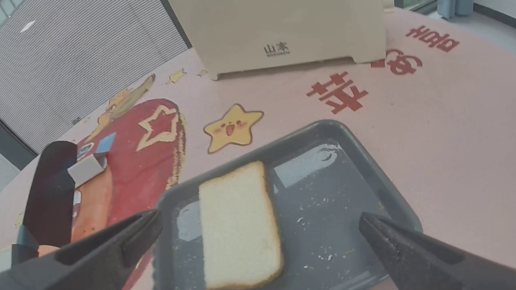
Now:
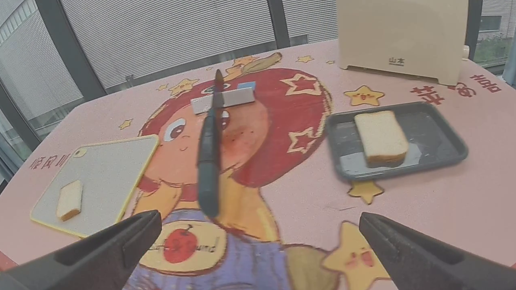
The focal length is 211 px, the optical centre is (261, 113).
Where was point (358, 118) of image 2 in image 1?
[202, 192]
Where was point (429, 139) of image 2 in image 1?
[336, 211]
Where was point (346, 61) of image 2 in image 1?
[213, 69]
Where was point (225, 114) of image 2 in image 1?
[78, 198]
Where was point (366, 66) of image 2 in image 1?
[239, 68]
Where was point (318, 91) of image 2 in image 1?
[173, 134]
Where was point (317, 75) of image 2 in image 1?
[180, 102]
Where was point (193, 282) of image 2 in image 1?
out of view
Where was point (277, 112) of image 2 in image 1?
[121, 186]
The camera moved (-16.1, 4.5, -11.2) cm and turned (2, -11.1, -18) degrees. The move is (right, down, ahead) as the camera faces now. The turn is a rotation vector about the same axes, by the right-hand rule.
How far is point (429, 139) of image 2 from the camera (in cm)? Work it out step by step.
In image 1: (336, 211)
Lens distortion: too large to triangulate
Estimated depth ≈ 21.6 cm
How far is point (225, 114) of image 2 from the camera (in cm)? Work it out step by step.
In image 1: (78, 198)
Lens distortion: too large to triangulate
Estimated depth ≈ 36.9 cm
